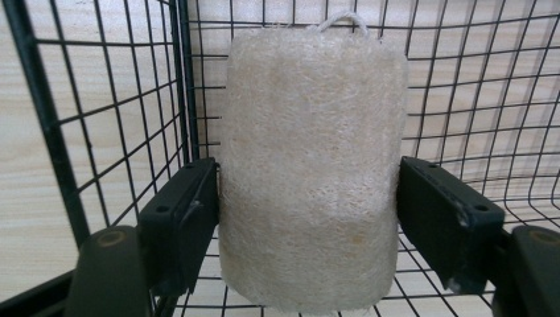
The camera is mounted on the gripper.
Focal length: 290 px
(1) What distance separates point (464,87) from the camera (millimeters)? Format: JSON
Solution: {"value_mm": 135}
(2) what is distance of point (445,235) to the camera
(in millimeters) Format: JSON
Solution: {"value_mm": 72}
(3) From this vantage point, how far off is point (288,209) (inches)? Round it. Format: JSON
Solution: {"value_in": 3}
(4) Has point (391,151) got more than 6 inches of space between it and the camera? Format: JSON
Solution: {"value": false}
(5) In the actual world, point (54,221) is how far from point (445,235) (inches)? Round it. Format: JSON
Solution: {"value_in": 7}
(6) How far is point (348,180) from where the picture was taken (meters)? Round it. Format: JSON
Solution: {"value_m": 0.08}
